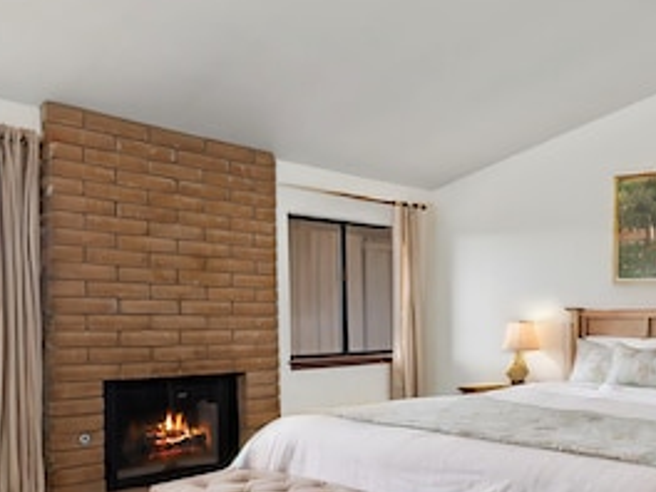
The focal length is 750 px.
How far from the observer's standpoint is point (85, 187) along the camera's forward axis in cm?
441

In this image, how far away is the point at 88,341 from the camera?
4340 mm

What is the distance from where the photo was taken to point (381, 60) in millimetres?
4354

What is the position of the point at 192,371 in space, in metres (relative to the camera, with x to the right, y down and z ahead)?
(-0.87, 0.82, 4.85)

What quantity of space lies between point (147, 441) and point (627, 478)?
331 centimetres

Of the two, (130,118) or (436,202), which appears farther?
(436,202)

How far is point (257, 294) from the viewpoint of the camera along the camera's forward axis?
5315 millimetres

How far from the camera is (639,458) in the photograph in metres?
2.38

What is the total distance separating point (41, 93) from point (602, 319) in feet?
12.8

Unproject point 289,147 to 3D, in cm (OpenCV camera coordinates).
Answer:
(-26, -66, 540)

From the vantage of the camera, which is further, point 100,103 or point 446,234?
point 446,234

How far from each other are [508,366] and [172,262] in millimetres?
2803

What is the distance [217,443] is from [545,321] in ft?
8.59

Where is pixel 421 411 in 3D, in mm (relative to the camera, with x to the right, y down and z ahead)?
(450, 800, 3534)

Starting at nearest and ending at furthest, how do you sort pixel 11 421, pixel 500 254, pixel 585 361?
pixel 11 421 < pixel 585 361 < pixel 500 254

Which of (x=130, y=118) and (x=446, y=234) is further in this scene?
(x=446, y=234)

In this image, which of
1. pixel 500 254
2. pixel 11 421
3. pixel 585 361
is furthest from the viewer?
pixel 500 254

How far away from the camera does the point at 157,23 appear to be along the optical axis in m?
3.74

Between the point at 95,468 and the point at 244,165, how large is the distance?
2.22 metres

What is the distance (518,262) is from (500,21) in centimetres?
236

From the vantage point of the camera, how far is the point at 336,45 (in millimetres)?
4142

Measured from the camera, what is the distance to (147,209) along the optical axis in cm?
470

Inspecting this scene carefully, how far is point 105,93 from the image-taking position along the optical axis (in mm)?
4355
